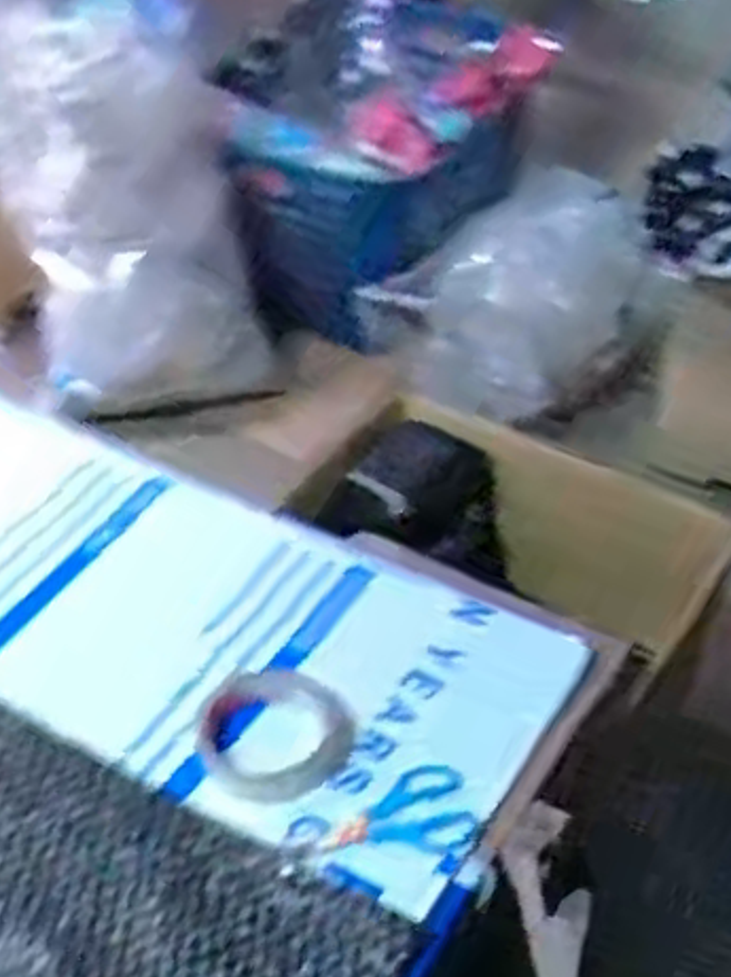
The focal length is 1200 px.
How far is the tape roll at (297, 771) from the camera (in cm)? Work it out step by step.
Edges: (195, 738), (355, 738)
Real size: about 9.9 cm
Size in the image = 355 - 195 = 160 px
Distance = focal length * real size / size in the image = 1200 * 9.9 / 160 = 74.2 cm
